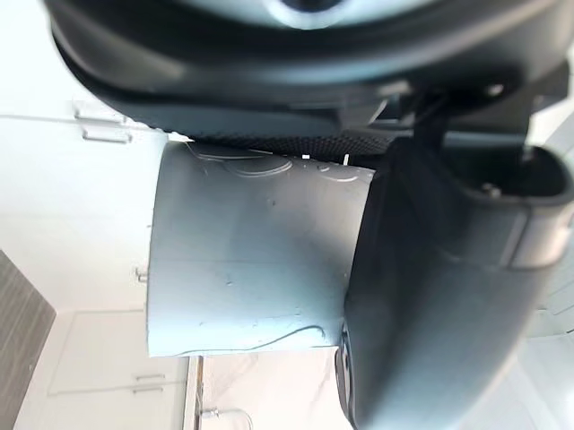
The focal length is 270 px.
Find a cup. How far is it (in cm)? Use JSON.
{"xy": [242, 259], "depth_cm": 6.9}
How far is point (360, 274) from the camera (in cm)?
6.2
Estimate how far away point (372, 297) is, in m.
0.06
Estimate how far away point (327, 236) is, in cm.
7.5
